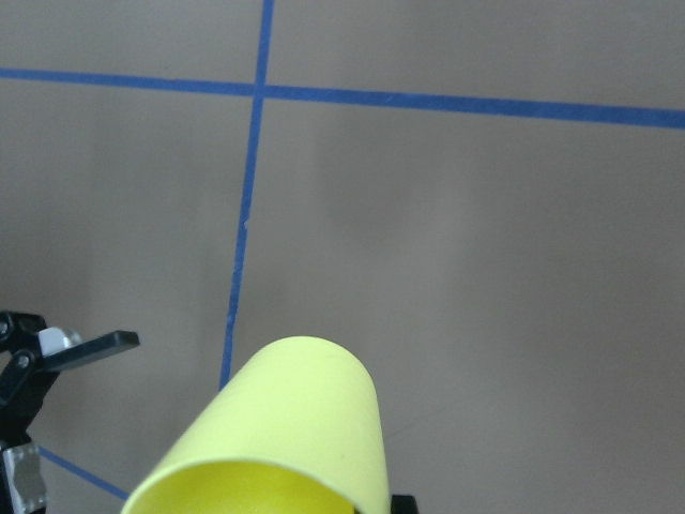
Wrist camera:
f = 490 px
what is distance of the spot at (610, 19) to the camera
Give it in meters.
The spot at (610, 19) lies at roughly 0.295m from the camera.

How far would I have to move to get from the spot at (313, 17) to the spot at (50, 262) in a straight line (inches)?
The spot at (313, 17) and the spot at (50, 262) sit about 14.2in from each other.

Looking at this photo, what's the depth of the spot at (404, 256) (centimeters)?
The spot at (404, 256) appears at a camera distance of 35.9cm.

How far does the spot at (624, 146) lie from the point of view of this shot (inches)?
In this image, the depth of the spot at (624, 146) is roughly 11.7in.

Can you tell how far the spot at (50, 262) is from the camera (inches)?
The distance between the lens and the spot at (50, 262) is 20.0in.

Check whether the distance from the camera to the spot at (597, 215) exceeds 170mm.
Yep.

